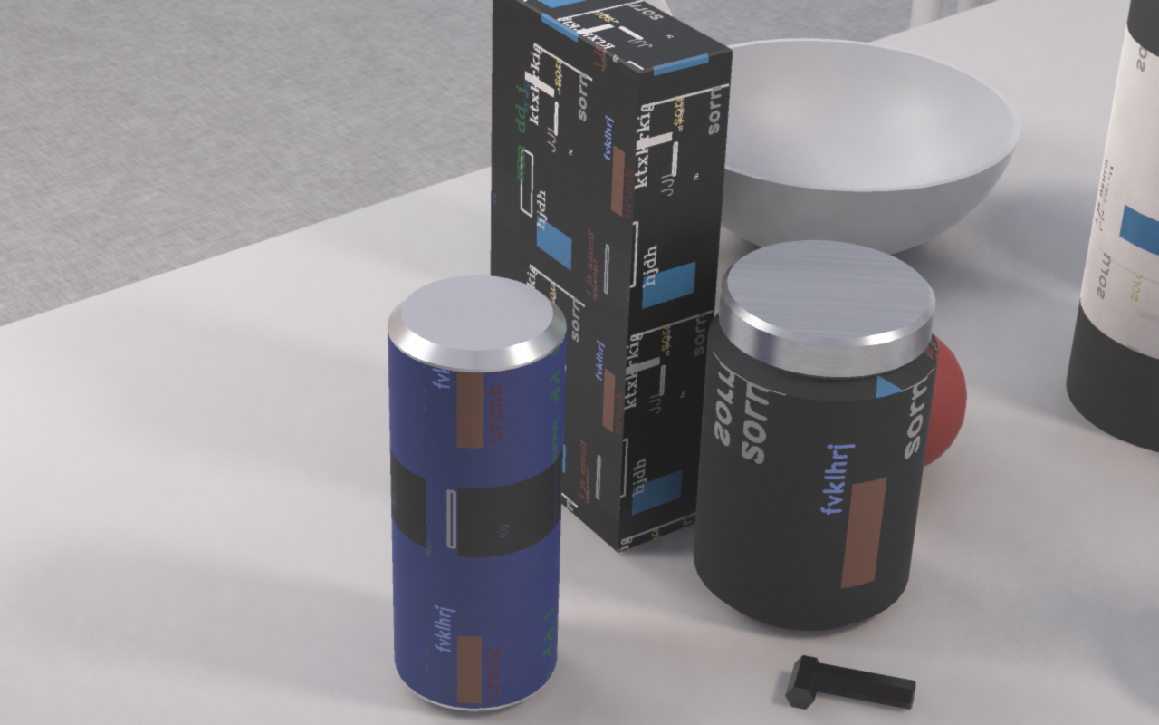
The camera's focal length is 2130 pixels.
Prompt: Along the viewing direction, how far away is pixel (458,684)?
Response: 669 mm.

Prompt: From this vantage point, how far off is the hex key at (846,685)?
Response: 687 mm.

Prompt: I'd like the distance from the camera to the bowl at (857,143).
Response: 1020 mm.

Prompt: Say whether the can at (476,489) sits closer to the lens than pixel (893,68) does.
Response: Yes.

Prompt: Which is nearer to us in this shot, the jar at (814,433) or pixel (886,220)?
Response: The jar at (814,433).

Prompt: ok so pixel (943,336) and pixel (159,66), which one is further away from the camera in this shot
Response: Pixel (159,66).

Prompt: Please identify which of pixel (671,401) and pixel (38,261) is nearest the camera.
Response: Pixel (671,401).

